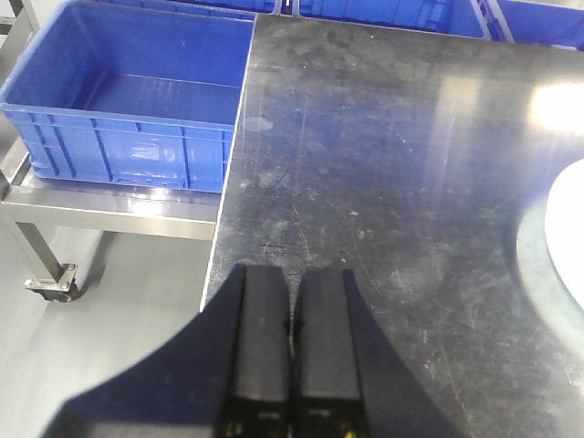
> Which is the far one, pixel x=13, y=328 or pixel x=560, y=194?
pixel x=13, y=328
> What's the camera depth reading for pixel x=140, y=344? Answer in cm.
108.2 cm
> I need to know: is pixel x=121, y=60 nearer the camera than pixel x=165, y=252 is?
yes
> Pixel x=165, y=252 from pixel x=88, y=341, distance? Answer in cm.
29.3 cm
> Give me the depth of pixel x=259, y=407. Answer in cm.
7.7 cm
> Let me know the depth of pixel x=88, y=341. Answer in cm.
107.5 cm
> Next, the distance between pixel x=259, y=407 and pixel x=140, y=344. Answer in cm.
110.4 cm
